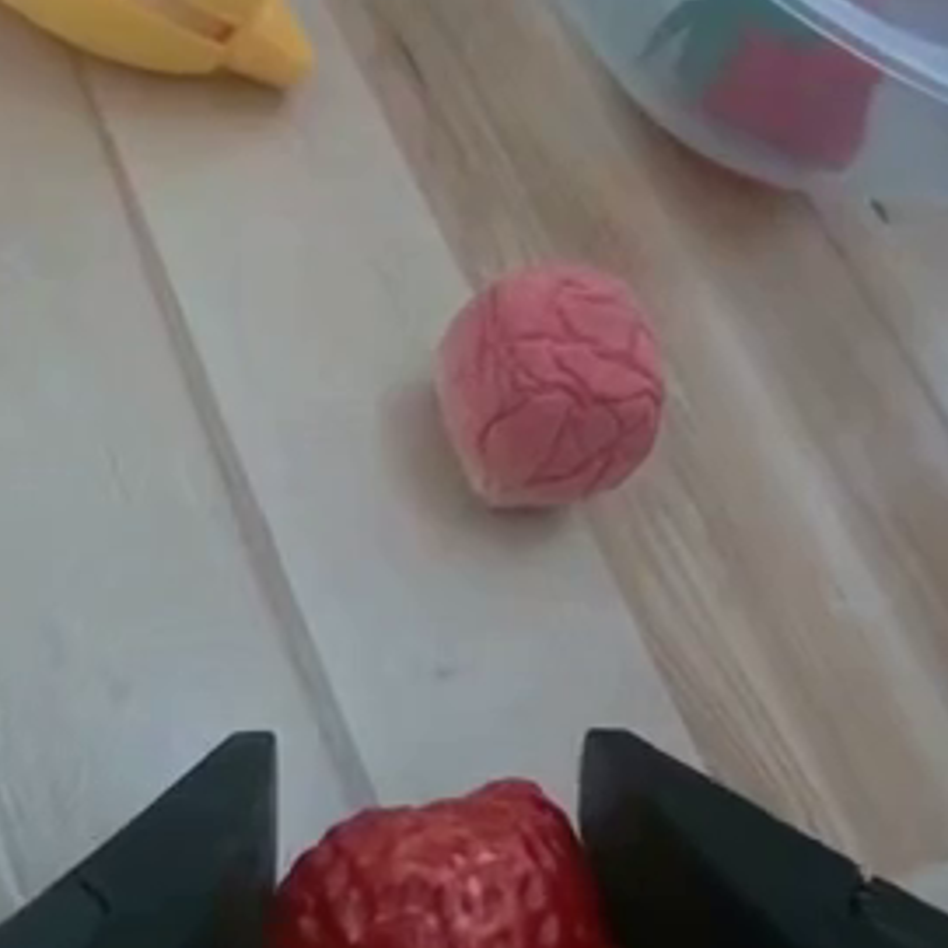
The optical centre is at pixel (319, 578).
Where in 3D space is the pink berry, relative to the camera? Use the camera axes x right, y down, z forward and give the answer in centimetres.
Answer:
(2.6, -2.2, 13.0)
